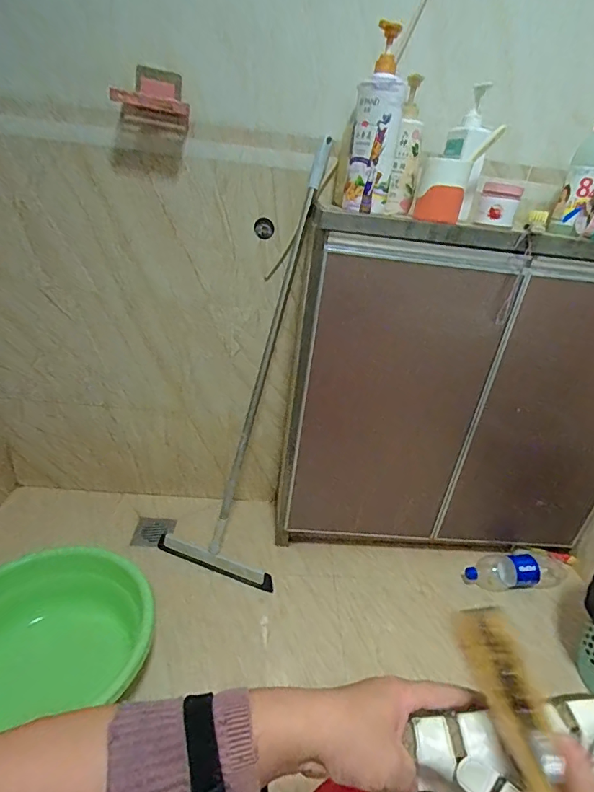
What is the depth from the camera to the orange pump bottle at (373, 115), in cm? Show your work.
Edge pixels: (394, 22), (368, 211)
True size across the line of sight: about 32.3 cm
Size in pixels = sqrt((394 - 368)^2 + (211 - 22)^2) = 191 px
Focal length: about 430 px
Distance = focal length * true size / size in pixels = 430 * 32.3 / 191 = 72.7 cm
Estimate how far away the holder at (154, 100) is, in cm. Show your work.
Edge pixels: (110, 100), (183, 101)
True size across the line of sight: about 13.3 cm
Size in pixels = sqrt((183 - 110)^2 + (101 - 100)^2) = 73 px
Distance = focal length * true size / size in pixels = 430 * 13.3 / 73 = 78.3 cm
